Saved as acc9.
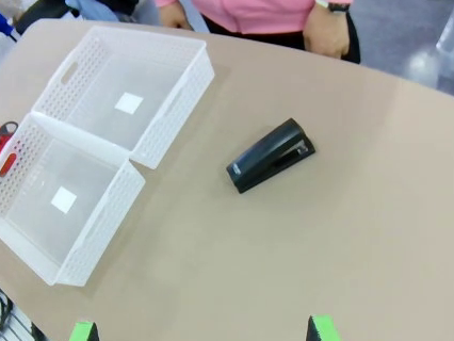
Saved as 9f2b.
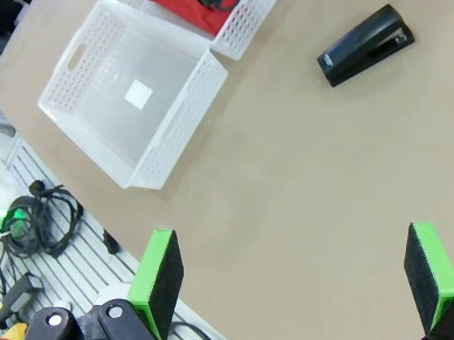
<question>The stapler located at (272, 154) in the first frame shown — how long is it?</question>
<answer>Probably 11.3 cm.</answer>
